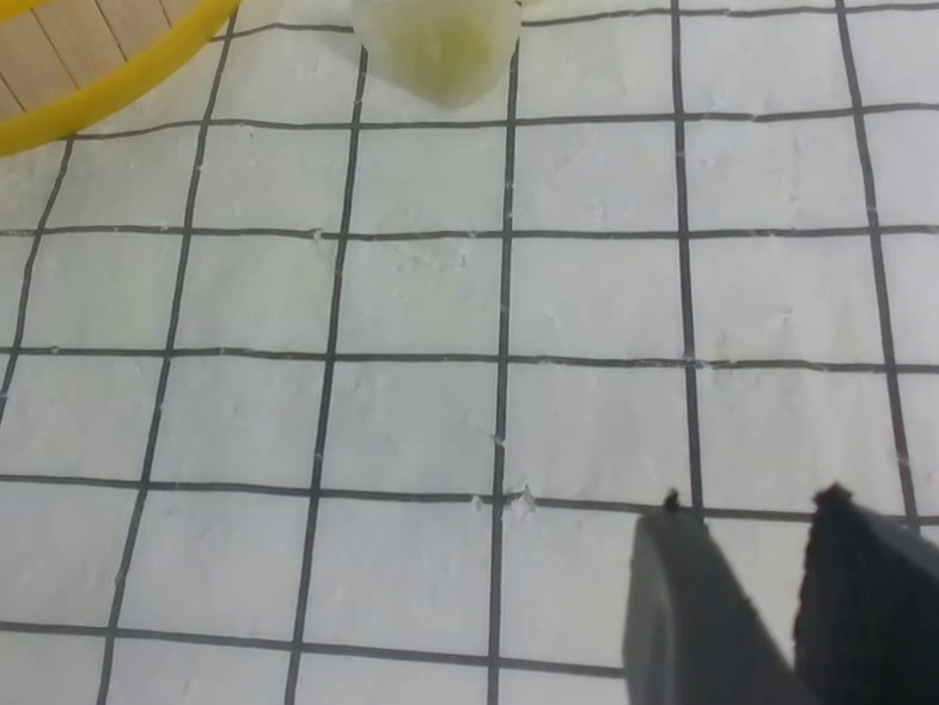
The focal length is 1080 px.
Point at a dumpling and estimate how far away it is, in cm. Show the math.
Location: (440, 37)
Edge pixels: (367, 51), (513, 51)
Size in the image = 513 - 367 = 146 px
Physical size: about 4.7 cm
Distance = focal length * physical size / size in the image = 1080 * 4.7 / 146 = 34.8 cm
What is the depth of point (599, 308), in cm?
29.4
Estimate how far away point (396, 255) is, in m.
0.31
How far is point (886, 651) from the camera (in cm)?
8.9
